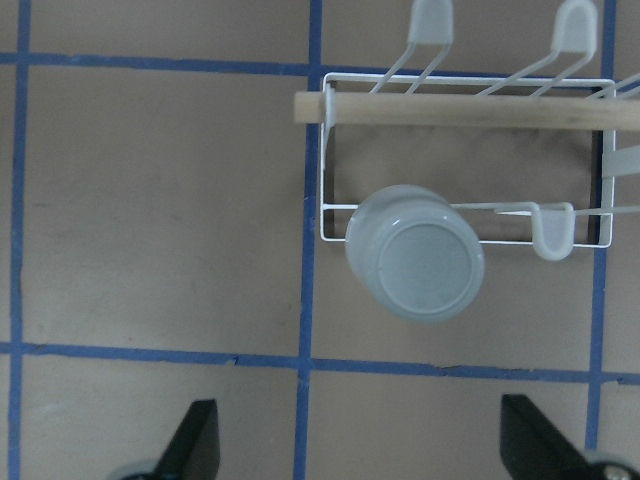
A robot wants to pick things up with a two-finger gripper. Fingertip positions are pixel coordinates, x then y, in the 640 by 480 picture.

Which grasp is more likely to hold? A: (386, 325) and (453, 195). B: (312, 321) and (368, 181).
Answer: A

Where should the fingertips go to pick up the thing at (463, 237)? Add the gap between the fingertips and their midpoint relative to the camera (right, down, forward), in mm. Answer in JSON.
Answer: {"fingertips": [[387, 328], [443, 187]], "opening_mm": 81, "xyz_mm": [50, 10, 248]}

